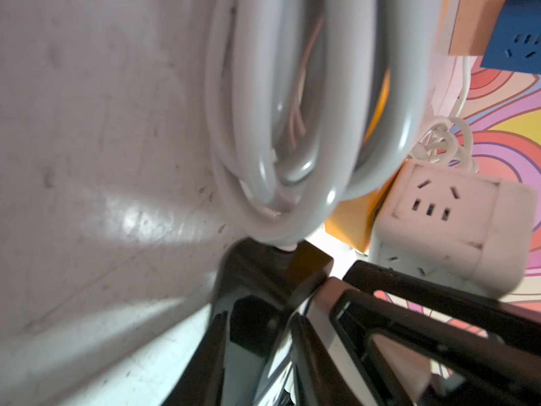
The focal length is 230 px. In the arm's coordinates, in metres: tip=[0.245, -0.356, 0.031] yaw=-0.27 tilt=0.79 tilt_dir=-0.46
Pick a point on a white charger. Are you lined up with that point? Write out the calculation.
White charger: at (451, 233)
Spot straight below the gripper: (258, 328)
Offset right in the image ≈ 0.084 m
Offset up in the image ≈ 0.023 m
Image right, in the arm's axes = (cos(yaw), sin(yaw)) = (cos(-0.27), sin(-0.27)) = (0.964, -0.267)
Image up, in the arm's axes = (-sin(yaw), cos(yaw)) = (0.267, 0.964)
Move = offset right × image right + offset up × image up = 0.084 × (0.964, -0.267) + 0.023 × (0.267, 0.964) = (0.087, 0.000) m
Goal = tip + move = (0.245, -0.356) + (0.087, 0.000) = (0.332, -0.356) m
Length of the move = √(0.087² + 0.000²) = 0.087 m
Lined up (within 0.02 m)? 0.087 ≥ 0.02, so no
